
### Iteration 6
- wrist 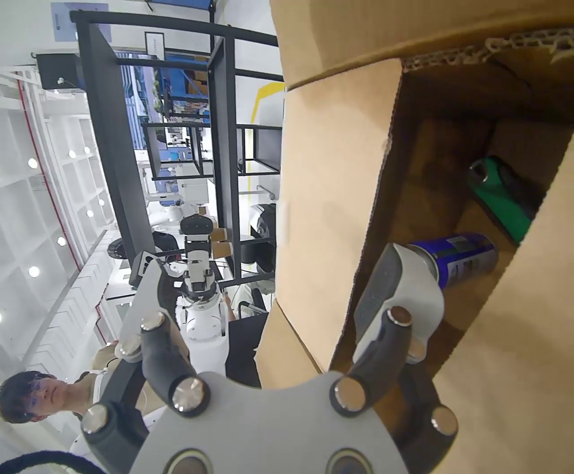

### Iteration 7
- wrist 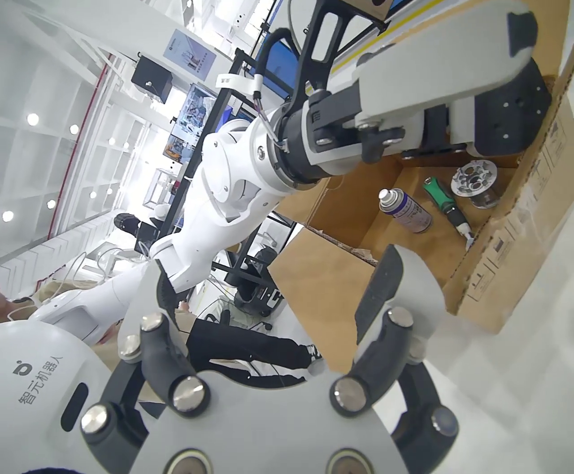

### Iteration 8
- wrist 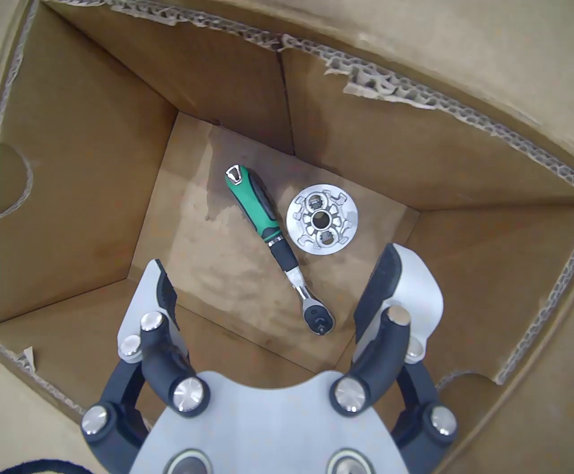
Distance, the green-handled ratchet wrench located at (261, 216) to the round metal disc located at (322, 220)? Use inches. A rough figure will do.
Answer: That's roughly 3 inches.
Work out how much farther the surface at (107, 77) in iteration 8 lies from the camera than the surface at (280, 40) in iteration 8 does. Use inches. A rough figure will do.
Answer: The surface at (107, 77) in iteration 8 is 3 inches farther back.
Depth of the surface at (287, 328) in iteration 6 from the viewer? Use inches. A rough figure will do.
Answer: Its depth is about 10 inches.
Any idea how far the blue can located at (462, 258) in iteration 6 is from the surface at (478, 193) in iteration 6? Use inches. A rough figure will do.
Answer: About 2 inches.
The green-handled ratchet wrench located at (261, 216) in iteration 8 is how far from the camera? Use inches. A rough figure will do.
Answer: Its depth is about 9 inches.
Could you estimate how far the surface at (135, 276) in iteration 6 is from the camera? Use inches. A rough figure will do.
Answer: Close to 14 inches.
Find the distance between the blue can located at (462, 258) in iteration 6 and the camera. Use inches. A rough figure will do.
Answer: It's 6 inches away.
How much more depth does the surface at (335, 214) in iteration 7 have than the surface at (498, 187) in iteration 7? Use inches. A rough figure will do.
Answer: Close to 7 inches.
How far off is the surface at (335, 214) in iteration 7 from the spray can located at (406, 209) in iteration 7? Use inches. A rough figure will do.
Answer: roughly 6 inches
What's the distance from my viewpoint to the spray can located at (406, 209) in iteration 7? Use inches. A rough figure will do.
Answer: Estimated at 14 inches.
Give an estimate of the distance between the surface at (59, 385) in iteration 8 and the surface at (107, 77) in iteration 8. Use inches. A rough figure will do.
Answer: I get 9 inches.
